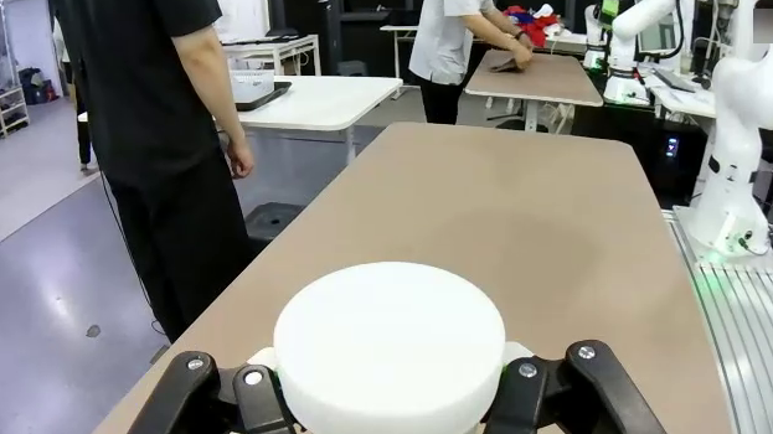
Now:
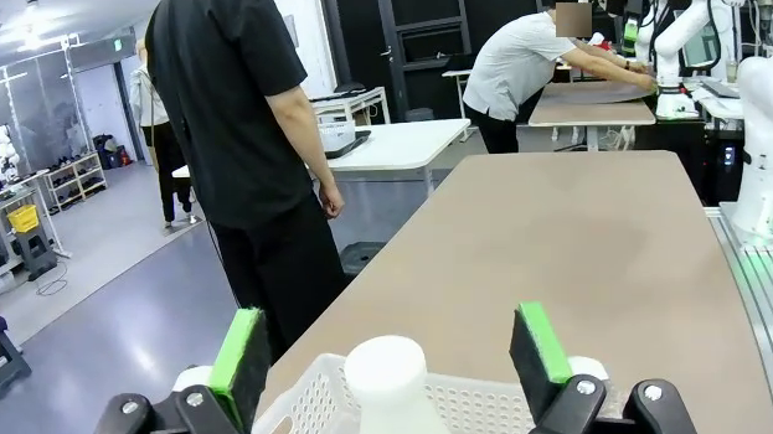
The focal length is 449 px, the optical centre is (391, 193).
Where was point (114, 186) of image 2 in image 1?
[37, 123]
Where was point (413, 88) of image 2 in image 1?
[349, 39]
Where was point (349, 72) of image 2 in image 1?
[283, 17]
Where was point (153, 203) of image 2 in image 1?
[71, 144]
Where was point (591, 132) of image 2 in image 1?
[531, 106]
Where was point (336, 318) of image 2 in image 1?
[216, 328]
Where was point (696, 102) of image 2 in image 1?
[648, 89]
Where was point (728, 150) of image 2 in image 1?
[672, 142]
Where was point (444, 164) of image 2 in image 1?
[377, 122]
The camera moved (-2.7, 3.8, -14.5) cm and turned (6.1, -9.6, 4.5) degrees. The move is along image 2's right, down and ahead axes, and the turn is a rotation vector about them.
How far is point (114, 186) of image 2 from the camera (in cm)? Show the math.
Same point in image 1: (37, 123)
Lens distortion: too large to triangulate
Depth ~ 617.2 cm
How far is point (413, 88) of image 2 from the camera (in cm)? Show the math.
Same point in image 1: (349, 39)
Lens distortion: small
Corrected for the turn = (349, 39) rotated by (-6.1, 9.6, -4.5) degrees = (415, 92)
Shift in y = 92 - 88 = 4 px, too small to triangulate
Depth ~ 536.3 cm
